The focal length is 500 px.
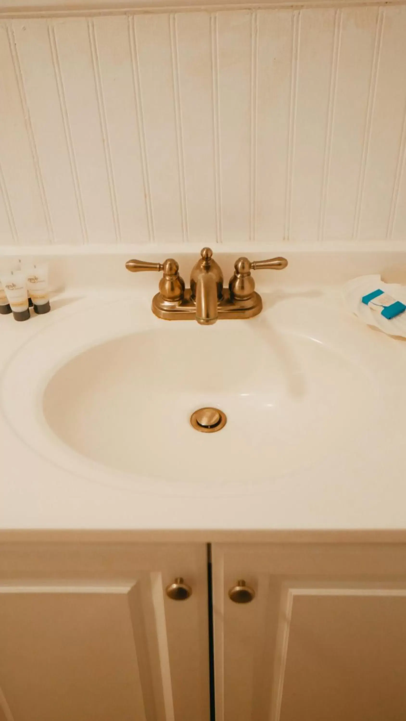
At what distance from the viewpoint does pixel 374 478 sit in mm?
555

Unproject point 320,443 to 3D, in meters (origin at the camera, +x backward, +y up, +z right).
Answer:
(-0.71, -0.12, 0.17)

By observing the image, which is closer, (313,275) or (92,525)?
(92,525)

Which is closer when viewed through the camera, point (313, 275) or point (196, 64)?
point (196, 64)

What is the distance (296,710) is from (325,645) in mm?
194

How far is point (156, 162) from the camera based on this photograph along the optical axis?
2.62 feet

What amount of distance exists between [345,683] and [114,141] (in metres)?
0.88

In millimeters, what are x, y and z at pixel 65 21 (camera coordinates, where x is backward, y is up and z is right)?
(-694, 471, -190)

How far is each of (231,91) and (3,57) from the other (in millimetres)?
331

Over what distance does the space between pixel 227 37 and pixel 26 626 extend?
85 centimetres

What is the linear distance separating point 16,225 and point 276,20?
51cm

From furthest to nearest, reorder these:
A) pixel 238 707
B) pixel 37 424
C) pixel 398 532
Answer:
1. pixel 238 707
2. pixel 37 424
3. pixel 398 532

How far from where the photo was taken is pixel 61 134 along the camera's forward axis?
2.55 ft

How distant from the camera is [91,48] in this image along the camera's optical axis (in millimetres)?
710

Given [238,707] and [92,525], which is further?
[238,707]

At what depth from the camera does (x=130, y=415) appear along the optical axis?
0.80m

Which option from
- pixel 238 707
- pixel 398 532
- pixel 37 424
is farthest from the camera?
pixel 238 707

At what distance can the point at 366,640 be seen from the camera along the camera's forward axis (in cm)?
66

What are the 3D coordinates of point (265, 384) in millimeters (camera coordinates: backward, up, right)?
(-854, -40, 107)

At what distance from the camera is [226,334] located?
837mm

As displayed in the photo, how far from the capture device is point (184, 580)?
2.00 feet

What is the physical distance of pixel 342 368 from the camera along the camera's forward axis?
2.53 feet

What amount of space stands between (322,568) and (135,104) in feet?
2.27
